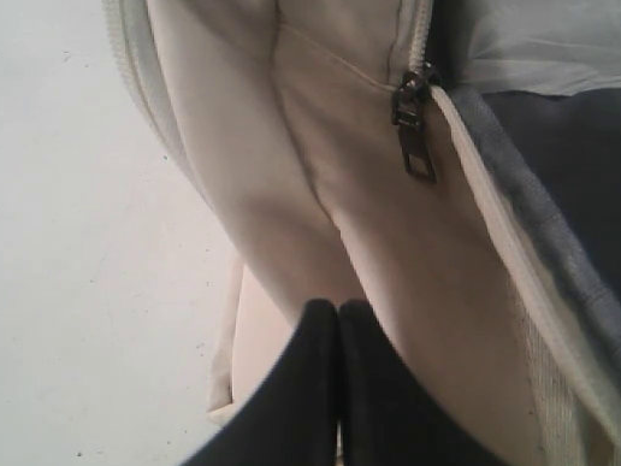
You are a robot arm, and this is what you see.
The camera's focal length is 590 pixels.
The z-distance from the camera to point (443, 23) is 26cm.
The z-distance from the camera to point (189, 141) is 13cm.
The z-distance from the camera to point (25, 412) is 24cm.
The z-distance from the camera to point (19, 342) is 26cm.
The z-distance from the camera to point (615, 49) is 23cm.
